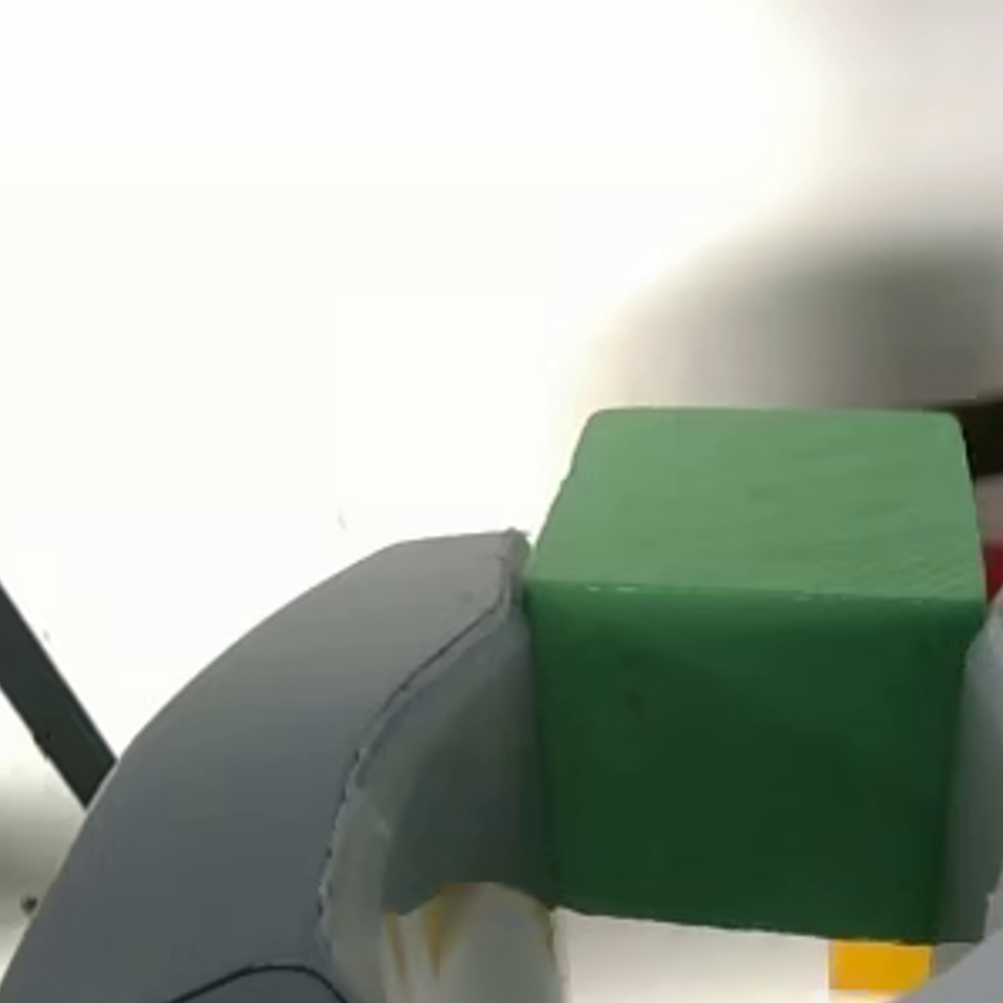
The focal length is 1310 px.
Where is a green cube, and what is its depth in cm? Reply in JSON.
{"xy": [753, 585], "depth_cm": 10.4}
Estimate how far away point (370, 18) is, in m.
0.221
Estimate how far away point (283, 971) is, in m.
0.075
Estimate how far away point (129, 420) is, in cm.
27.9
